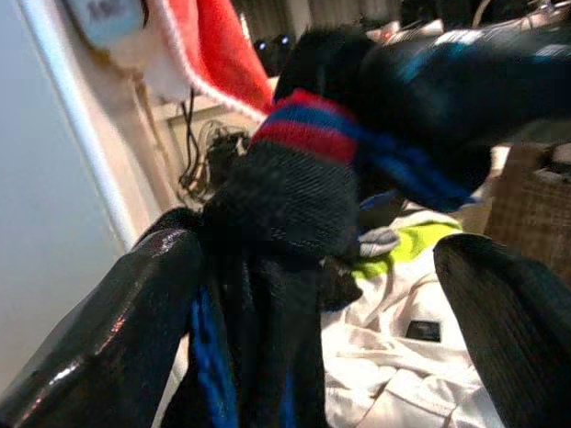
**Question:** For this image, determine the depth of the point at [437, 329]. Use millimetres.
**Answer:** 295 mm

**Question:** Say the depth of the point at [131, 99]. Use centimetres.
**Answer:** 44.5 cm

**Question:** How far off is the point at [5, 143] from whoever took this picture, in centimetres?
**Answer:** 23.1 cm

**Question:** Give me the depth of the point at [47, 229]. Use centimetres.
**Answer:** 25.2 cm

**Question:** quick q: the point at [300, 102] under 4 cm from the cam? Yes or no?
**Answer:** no

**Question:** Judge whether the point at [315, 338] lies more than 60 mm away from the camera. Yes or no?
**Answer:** yes

